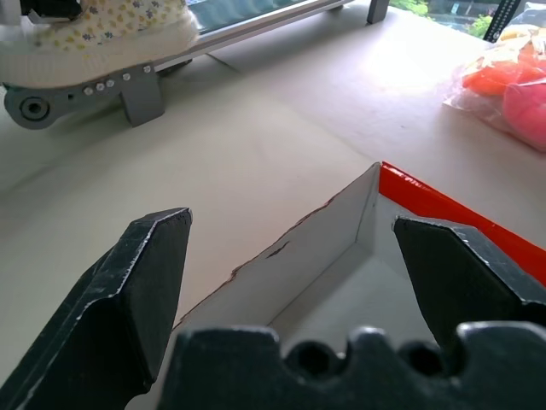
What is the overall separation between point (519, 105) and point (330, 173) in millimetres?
193

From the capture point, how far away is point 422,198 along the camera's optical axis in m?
0.19

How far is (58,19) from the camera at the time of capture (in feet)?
0.83

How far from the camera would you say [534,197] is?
27.2 centimetres

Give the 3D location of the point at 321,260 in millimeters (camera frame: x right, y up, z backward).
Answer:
(33, -36, -219)

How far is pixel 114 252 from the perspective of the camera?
6.7 centimetres

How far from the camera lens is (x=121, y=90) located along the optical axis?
0.32m

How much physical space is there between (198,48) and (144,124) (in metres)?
0.10

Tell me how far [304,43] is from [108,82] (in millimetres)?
285

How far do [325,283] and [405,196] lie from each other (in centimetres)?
7.6

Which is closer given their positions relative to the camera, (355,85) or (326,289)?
(326,289)

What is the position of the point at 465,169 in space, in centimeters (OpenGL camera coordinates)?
(17.3, 3.1, -29.8)

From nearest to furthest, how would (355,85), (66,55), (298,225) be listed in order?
(298,225)
(66,55)
(355,85)

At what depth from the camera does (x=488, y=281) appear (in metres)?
0.06

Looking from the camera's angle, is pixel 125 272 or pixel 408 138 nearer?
pixel 125 272

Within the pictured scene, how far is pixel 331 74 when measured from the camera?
1.379ft

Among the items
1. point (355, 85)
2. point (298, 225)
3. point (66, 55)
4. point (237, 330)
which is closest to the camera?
point (237, 330)

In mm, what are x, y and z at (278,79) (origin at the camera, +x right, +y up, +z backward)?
(11, 153, -413)

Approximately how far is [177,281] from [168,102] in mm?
337

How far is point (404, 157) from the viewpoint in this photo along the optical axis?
1.024 ft

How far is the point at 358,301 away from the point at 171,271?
6.37 inches

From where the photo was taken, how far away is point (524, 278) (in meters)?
0.06
